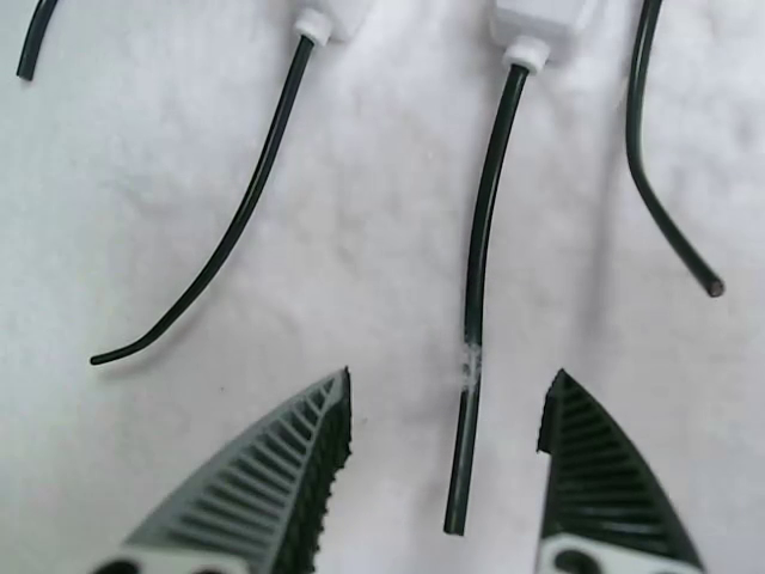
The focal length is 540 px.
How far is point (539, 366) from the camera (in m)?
0.144
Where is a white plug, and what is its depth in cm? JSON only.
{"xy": [538, 30], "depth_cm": 13.6}
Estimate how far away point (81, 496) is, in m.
0.172
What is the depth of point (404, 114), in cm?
15.6
